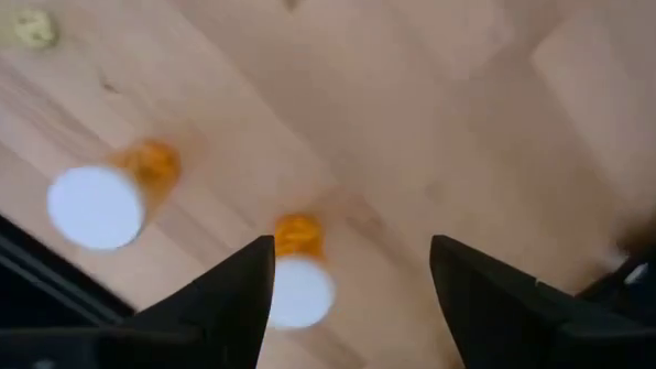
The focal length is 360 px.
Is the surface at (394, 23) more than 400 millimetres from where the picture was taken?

Nope

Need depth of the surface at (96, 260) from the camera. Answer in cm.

Roughly 25.8 centimetres.

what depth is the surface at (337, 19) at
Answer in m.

Roughly 0.208 metres.

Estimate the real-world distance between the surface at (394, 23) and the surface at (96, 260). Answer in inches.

Roughly 10.3 inches.

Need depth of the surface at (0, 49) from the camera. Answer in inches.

Roughly 8.0 inches from the viewpoint.

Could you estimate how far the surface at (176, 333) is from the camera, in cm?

It's roughly 5.5 centimetres from the lens.

